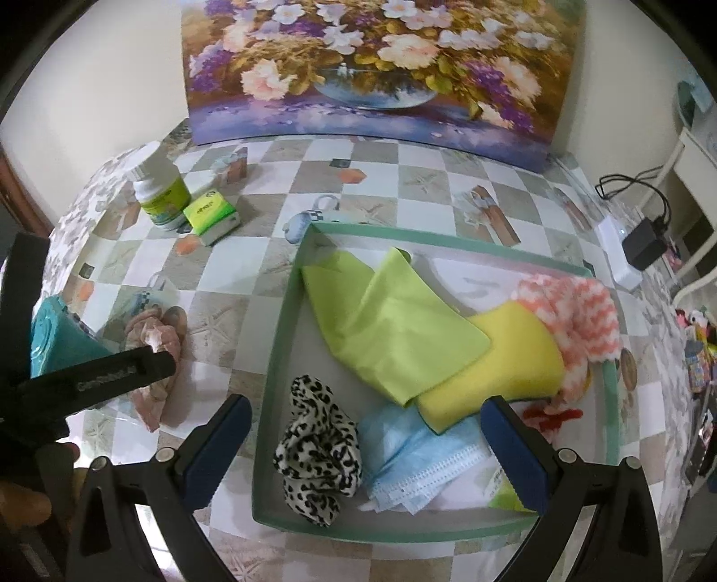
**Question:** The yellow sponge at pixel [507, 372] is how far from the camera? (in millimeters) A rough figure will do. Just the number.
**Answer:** 139

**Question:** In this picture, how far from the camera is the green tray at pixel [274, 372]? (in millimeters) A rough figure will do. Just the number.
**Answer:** 177

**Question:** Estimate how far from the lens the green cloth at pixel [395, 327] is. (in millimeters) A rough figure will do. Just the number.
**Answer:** 185

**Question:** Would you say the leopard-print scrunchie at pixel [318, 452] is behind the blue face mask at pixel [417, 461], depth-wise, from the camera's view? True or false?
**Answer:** False

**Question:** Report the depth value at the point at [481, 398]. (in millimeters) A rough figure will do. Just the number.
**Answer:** 139

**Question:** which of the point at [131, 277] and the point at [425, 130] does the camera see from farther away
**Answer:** point at [425, 130]

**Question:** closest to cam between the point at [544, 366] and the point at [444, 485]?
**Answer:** point at [544, 366]

